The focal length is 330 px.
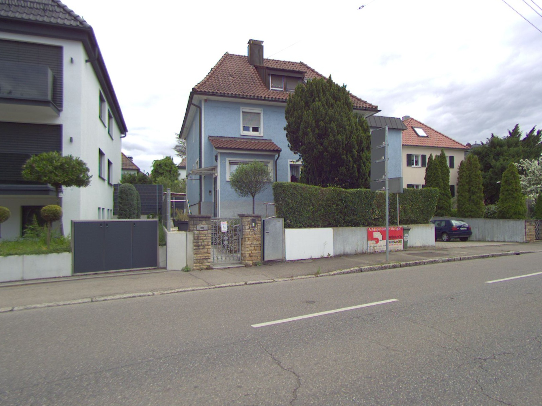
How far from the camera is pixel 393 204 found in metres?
14.6

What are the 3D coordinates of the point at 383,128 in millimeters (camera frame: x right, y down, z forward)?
(3603, -2325, 10952)

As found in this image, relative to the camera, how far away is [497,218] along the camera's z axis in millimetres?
20331

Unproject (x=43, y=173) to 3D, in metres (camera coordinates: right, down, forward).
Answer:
(-5.88, -0.73, 8.34)

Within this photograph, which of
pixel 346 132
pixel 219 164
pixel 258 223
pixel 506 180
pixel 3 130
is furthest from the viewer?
pixel 506 180

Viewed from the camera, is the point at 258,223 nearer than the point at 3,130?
Yes

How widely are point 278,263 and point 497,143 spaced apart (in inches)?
1262

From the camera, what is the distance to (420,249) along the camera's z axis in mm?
12931

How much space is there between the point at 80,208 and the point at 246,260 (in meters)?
6.66

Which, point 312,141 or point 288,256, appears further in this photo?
point 312,141

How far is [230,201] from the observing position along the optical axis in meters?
16.5

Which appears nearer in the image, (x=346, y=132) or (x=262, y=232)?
(x=262, y=232)

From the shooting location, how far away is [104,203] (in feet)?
56.4

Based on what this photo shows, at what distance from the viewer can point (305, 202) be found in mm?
11066

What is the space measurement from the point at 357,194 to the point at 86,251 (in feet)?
28.9

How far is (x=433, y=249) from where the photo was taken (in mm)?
13101

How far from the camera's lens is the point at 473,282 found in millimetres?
7135

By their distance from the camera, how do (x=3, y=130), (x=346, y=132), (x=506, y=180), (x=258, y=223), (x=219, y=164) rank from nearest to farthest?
(x=258, y=223), (x=3, y=130), (x=346, y=132), (x=219, y=164), (x=506, y=180)

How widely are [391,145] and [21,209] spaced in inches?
898

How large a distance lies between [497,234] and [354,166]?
12.1 metres

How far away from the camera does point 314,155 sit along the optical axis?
1431 centimetres

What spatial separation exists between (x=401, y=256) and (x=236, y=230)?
5.44 metres

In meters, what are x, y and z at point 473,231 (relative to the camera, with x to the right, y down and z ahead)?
(13.12, 1.81, 22.31)
